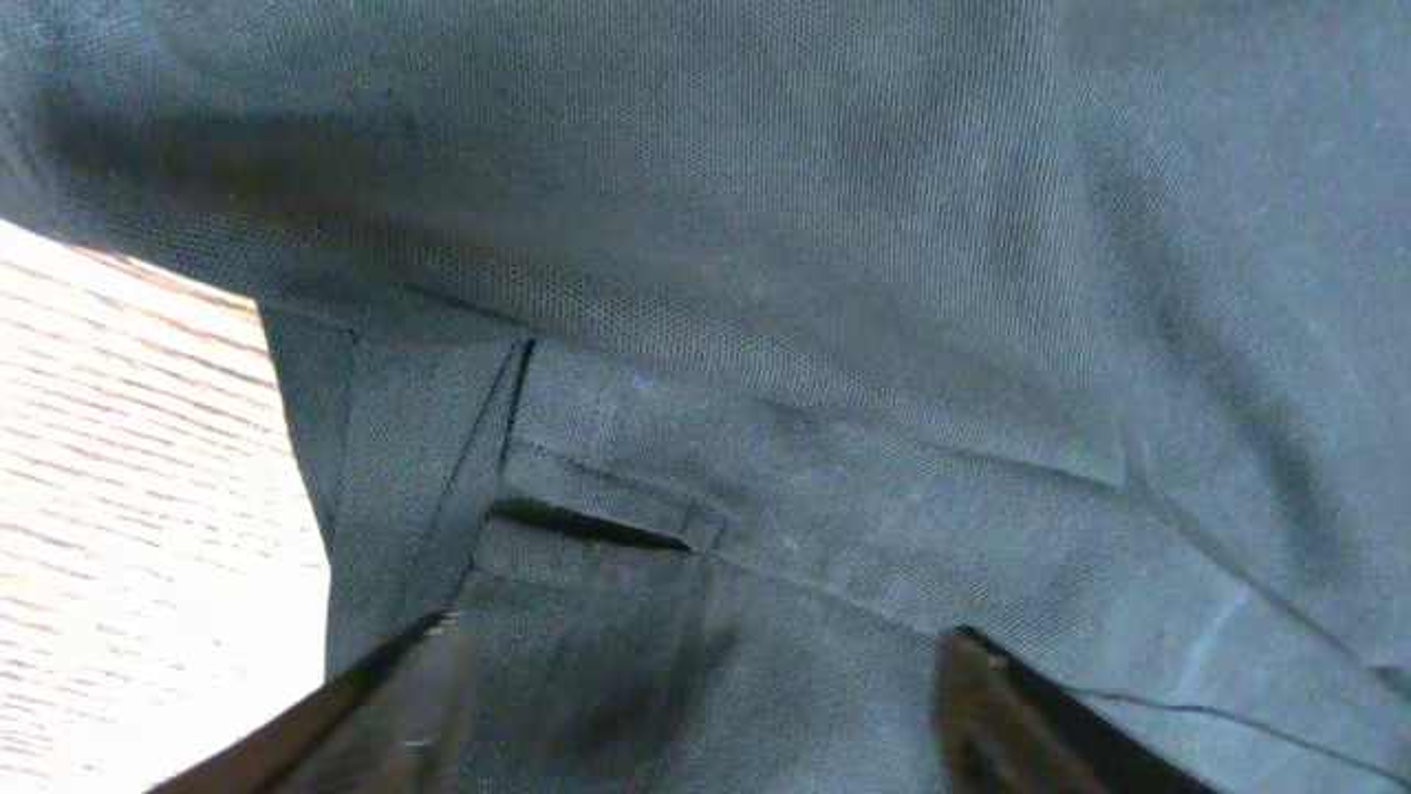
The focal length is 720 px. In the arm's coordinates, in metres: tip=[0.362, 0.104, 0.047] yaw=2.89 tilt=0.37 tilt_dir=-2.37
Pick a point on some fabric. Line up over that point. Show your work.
Fabric: at (942, 265)
Spot straight below the gripper: (655, 535)
Offset right in the image ≈ 0.052 m
Offset up in the image ≈ 0.054 m
Image right, in the arm's axes = (cos(yaw), sin(yaw)) = (cos(2.89), sin(2.89)) = (-0.969, 0.249)
Image up, in the arm's axes = (-sin(yaw), cos(yaw)) = (-0.249, -0.969)
Move = offset right × image right + offset up × image up = 0.052 × (-0.969, 0.249) + 0.054 × (-0.249, -0.969) = (-0.064, -0.039) m
Target = tip + move = (0.362, 0.104) + (-0.064, -0.039) = (0.298, 0.065) m
Length of the move = √((-0.064)² + (-0.039)²) = 0.075 m
Already lined up (within 0.02 m)? 0.075 ≥ 0.02, so no
